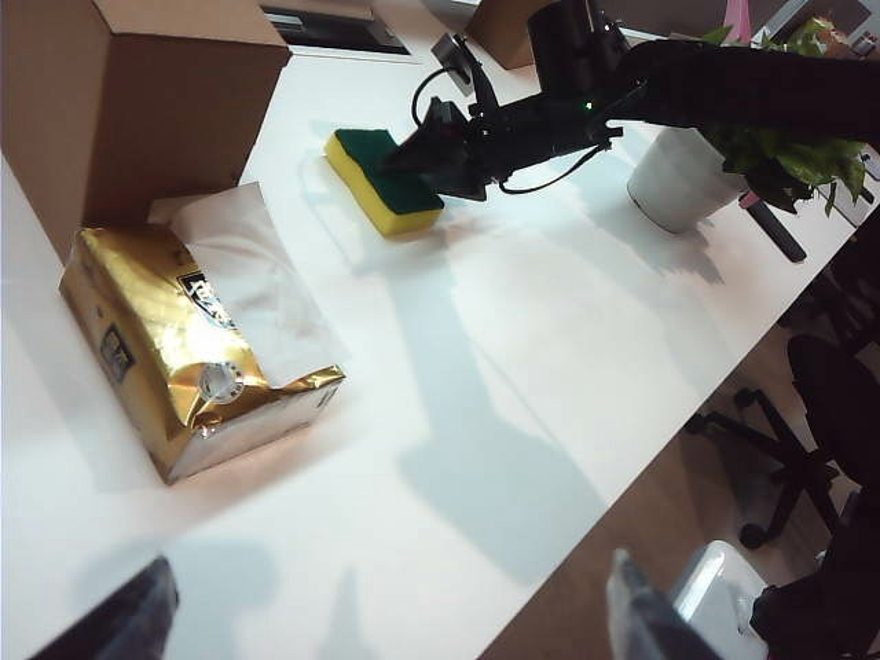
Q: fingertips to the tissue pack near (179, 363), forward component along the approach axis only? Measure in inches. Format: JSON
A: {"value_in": 8.1}
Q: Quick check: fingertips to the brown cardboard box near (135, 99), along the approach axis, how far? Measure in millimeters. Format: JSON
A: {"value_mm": 245}
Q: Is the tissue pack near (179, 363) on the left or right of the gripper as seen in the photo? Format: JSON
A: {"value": "left"}
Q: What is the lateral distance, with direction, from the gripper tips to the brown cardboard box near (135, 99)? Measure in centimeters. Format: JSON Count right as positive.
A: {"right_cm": -14.2}
